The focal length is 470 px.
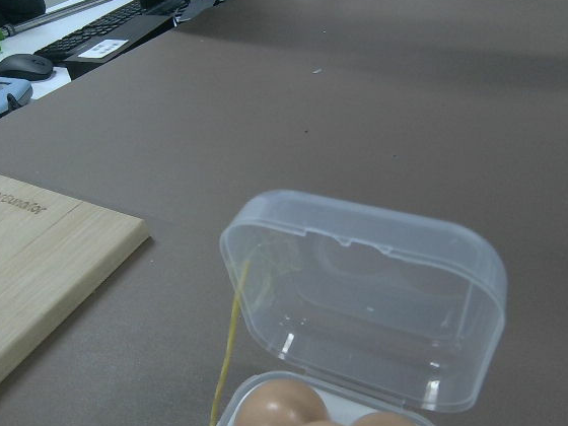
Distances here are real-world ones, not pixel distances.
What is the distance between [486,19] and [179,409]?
0.673 meters

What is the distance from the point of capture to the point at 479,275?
5.56 inches

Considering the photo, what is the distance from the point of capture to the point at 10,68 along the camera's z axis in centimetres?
89.2

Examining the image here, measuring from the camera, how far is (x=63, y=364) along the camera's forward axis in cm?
28.4

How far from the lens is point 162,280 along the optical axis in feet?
1.089

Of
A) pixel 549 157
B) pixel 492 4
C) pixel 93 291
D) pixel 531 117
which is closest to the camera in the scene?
pixel 93 291

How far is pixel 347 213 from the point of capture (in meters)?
0.162

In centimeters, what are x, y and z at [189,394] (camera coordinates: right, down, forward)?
(-5.3, 10.1, 26.2)

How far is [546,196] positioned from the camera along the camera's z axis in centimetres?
36.8

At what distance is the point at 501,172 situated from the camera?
397mm

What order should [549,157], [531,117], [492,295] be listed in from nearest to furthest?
[492,295] < [549,157] < [531,117]

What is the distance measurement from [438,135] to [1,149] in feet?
1.458

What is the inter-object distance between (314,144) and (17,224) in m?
0.262

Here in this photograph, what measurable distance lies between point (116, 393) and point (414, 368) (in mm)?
168

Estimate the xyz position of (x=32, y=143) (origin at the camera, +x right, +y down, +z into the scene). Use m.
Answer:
(-0.263, -0.073, 0.502)

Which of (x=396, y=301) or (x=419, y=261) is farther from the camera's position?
(x=396, y=301)

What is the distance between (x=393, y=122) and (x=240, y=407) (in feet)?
1.149

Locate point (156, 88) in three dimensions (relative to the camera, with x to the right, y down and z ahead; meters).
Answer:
(-0.156, -0.152, 0.585)

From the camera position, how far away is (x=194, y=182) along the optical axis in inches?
16.69

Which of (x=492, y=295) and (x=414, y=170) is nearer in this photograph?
(x=492, y=295)

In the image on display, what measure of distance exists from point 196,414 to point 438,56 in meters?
0.520

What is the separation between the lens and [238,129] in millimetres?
491
